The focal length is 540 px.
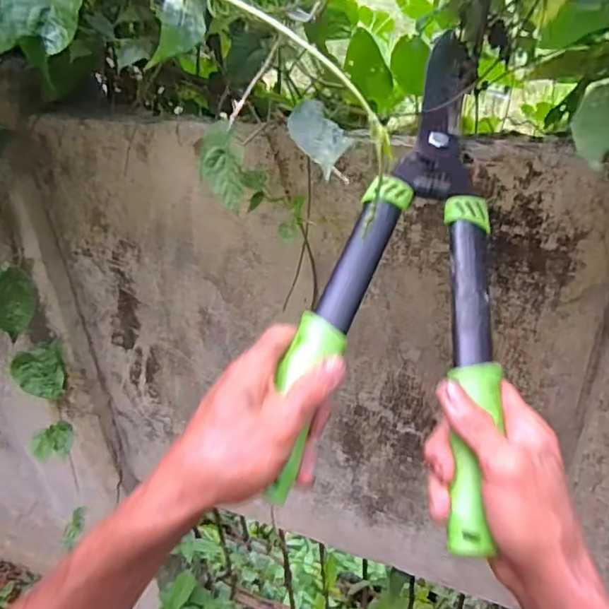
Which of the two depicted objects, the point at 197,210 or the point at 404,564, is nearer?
the point at 197,210

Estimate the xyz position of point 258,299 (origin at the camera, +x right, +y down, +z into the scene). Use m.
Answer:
(-0.062, -0.007, 0.719)

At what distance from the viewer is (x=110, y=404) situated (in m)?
0.965

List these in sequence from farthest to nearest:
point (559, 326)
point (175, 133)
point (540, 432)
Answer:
1. point (175, 133)
2. point (559, 326)
3. point (540, 432)

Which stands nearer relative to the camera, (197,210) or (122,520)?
(122,520)

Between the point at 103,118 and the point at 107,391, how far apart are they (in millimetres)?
483

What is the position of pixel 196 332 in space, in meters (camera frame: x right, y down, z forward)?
(-0.159, 0.041, 0.795)

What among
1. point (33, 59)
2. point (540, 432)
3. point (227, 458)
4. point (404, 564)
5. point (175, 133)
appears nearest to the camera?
point (227, 458)

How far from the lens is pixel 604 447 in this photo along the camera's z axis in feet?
1.888

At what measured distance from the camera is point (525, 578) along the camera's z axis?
0.328 metres

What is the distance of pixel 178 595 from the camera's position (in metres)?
1.180

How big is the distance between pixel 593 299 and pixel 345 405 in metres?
0.351

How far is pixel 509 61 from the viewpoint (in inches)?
24.90

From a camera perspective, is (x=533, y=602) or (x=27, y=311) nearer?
(x=533, y=602)

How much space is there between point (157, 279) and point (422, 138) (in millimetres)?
446

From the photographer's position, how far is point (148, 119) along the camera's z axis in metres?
0.653

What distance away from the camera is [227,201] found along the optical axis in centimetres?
52.9

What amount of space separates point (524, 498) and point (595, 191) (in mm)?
318

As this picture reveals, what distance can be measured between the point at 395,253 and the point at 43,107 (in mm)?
501

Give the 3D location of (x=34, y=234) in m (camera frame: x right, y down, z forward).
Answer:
(-0.391, -0.102, 0.782)

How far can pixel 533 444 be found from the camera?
0.350 m

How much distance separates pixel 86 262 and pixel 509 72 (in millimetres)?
634

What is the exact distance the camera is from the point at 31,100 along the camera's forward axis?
693mm
